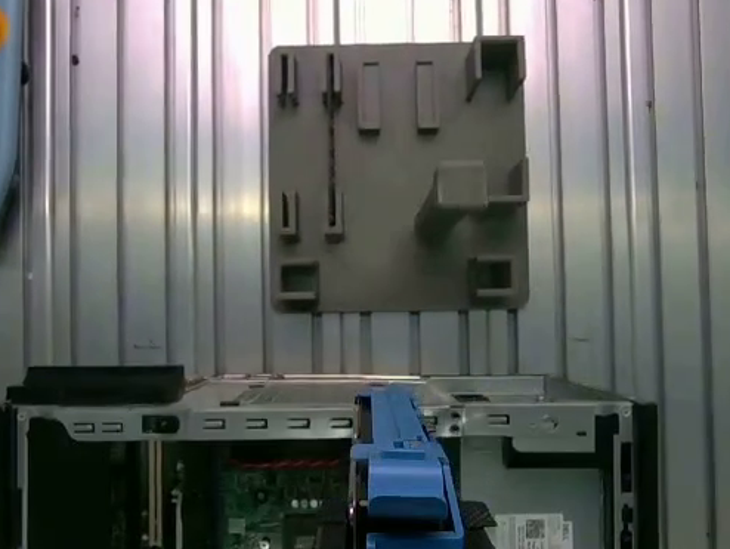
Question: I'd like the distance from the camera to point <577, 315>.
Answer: about 481 mm

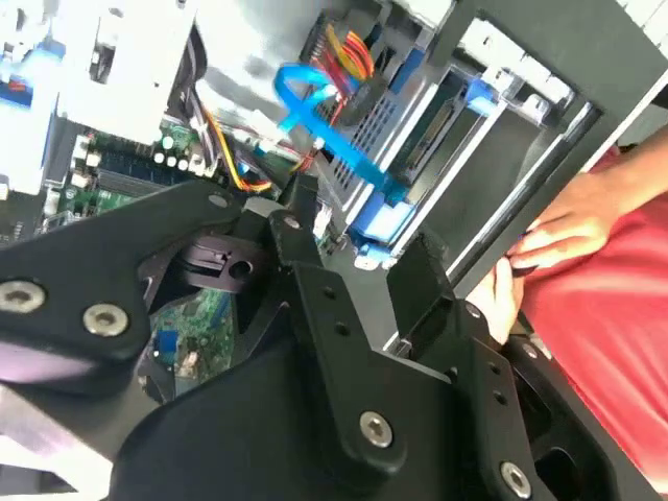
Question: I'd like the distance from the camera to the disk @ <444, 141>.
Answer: about 224 mm

